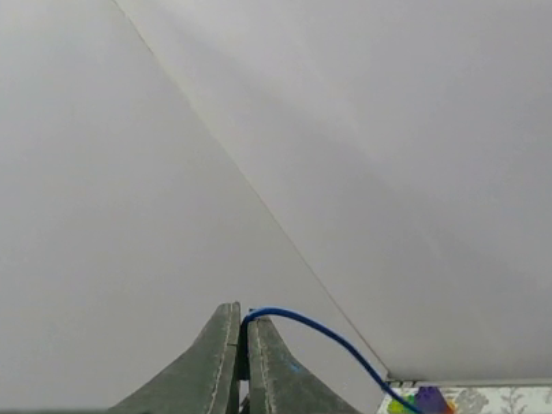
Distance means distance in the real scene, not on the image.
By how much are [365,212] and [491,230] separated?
18.3 centimetres

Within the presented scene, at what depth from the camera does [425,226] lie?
0.794 m

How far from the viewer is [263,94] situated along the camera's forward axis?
31.46 inches

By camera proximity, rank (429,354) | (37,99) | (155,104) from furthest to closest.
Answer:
(429,354)
(155,104)
(37,99)

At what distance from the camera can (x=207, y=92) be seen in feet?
2.770

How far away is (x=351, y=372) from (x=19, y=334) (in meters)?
0.590

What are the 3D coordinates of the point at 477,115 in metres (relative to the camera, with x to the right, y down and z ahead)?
(0.238, -0.107, 0.658)

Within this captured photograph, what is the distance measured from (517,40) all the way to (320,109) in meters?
0.264

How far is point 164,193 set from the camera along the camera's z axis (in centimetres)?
80.8

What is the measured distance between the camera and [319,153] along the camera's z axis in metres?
0.813

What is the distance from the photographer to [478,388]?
859mm

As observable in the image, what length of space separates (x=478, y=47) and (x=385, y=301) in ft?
1.519

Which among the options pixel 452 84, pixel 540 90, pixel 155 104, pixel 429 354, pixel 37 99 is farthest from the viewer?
pixel 429 354

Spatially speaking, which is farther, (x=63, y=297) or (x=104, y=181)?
(x=104, y=181)

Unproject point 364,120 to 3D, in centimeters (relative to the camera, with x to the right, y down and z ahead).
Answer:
(11.8, -11.4, 74.2)

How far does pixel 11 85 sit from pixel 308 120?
40.1cm

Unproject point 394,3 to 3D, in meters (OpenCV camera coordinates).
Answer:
(0.131, -0.226, 0.627)

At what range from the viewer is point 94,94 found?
2.519ft

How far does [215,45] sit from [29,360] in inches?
19.41

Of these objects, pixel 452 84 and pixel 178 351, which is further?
pixel 178 351

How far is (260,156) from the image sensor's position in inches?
34.40

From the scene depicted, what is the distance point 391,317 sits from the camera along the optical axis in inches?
37.04

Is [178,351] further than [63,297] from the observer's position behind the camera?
Yes
